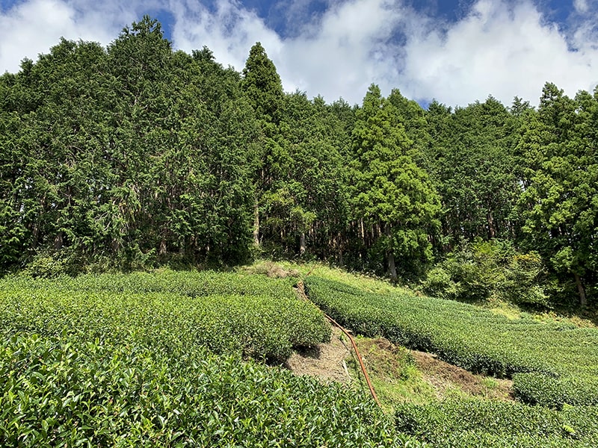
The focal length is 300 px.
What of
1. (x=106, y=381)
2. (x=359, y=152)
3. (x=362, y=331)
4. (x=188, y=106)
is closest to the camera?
(x=106, y=381)

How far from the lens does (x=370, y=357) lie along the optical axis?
8.23m

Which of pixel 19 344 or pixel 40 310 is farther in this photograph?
pixel 40 310

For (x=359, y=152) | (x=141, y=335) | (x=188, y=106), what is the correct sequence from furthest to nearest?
(x=359, y=152) > (x=188, y=106) > (x=141, y=335)

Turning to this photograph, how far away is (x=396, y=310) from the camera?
11242 millimetres

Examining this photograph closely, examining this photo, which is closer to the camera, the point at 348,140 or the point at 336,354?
the point at 336,354

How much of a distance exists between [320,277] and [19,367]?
14504 mm

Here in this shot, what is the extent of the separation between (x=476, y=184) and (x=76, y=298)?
2439 centimetres

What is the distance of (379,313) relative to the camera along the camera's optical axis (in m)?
9.97

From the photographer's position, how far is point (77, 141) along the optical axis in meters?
13.9

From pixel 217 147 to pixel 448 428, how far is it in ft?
48.7

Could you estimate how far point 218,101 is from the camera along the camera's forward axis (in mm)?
17469

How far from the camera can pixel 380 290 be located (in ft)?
56.5

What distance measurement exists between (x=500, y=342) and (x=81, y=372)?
10804mm

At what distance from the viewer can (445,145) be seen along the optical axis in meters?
24.8

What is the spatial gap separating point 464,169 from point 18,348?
2582 centimetres

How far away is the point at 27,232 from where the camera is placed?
1273 centimetres

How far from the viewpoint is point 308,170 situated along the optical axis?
794 inches

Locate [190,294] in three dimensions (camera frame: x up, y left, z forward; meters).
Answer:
(-2.42, 3.72, 10.34)

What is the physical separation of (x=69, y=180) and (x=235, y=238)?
7943 mm

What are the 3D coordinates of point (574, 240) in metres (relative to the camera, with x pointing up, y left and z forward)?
(-0.94, -15.34, 16.84)

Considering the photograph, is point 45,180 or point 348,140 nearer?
point 45,180

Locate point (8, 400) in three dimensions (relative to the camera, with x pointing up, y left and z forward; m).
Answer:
(-1.19, 1.96, 2.04)
